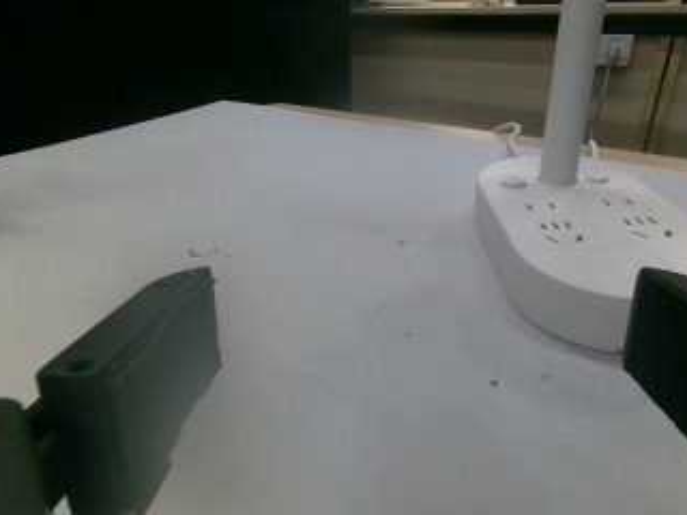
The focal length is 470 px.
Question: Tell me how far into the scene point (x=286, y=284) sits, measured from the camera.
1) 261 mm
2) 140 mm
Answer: 1)

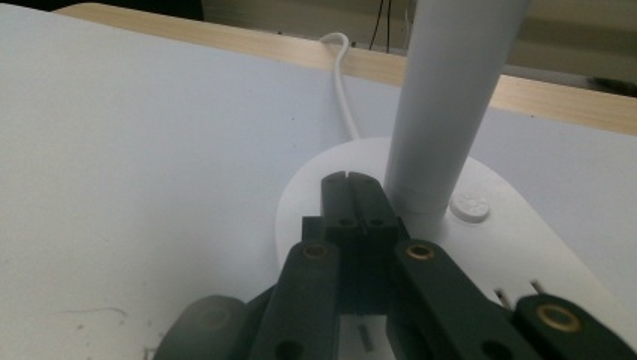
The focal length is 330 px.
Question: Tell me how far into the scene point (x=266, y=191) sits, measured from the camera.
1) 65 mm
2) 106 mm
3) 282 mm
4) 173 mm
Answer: 4)

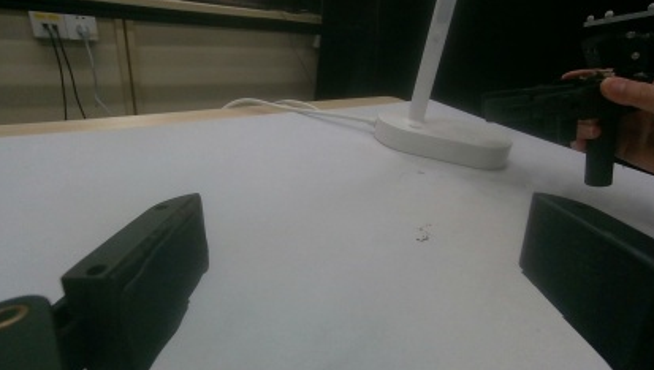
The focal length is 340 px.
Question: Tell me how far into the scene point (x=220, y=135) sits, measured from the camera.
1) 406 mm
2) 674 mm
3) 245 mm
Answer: 1)

